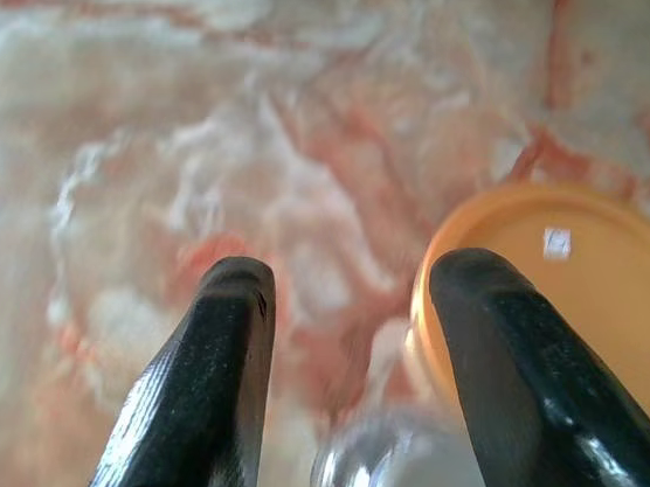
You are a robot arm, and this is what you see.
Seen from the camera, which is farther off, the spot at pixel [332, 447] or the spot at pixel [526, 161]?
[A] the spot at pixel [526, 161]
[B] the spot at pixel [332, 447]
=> A
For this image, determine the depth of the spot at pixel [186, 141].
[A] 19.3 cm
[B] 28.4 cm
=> B
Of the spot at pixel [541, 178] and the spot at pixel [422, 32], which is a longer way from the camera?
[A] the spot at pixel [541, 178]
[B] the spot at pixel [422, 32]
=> B
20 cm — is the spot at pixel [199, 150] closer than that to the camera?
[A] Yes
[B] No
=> B
